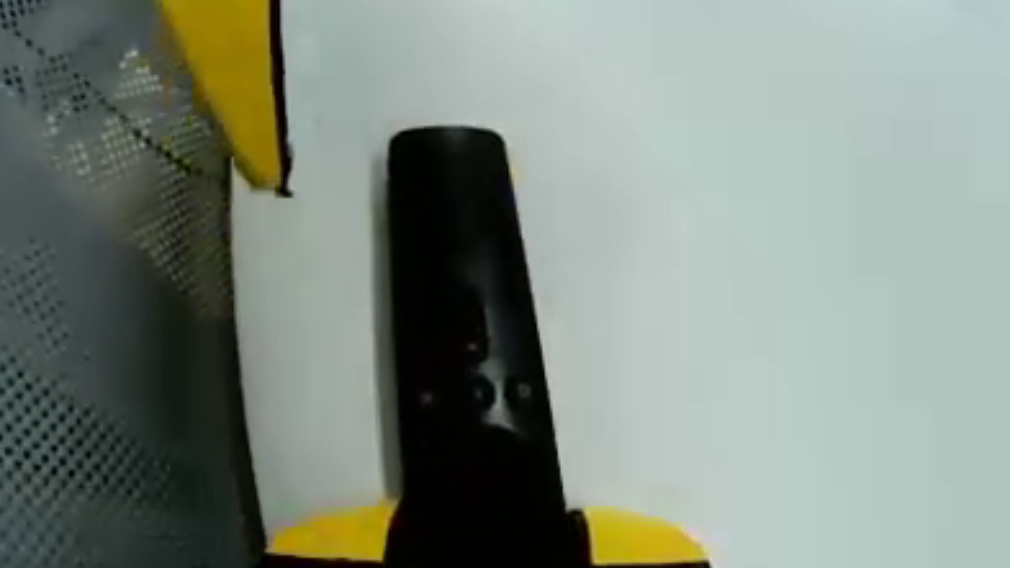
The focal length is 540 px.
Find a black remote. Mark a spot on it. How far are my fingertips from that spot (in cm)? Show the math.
Where the fingertips would meet: pixel (524, 463), depth: about 12.8 cm
Black remote: pixel (484, 530), depth: about 10.9 cm
Ahead = object depth - fingertip depth = 10.9 - 12.8 = -1.9 cm
Right of the fingertips: about -1.0 cm
Down from the fingertips: about 0.9 cm
Straight-line distance = sqrt(ahead^2 + right^2 + down^2) = sqrt((-1.9)^2 + (-1.0)^2 + 0.9^2) = 2.3 cm
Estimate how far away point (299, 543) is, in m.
0.082
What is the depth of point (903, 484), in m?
0.122
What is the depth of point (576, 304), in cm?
15.5
